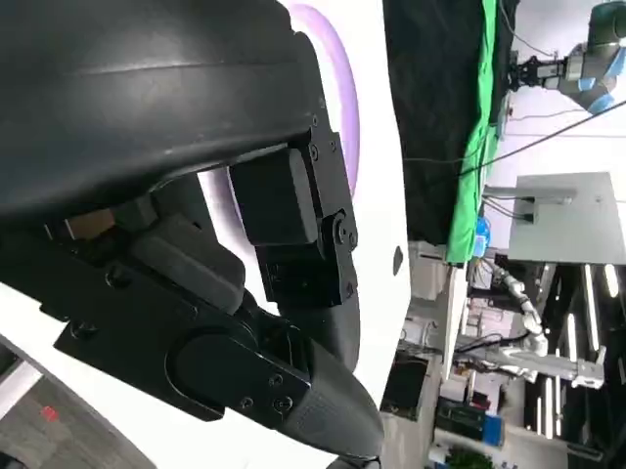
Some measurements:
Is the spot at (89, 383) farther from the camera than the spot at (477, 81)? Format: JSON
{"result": false}
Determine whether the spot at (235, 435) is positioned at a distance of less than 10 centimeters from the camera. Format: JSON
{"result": false}
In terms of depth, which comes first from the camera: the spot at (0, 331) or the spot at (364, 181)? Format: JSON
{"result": "spot at (0, 331)"}
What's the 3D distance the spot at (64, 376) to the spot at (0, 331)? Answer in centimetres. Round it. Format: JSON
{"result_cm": 4}
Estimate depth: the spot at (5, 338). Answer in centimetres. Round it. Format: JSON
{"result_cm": 15}
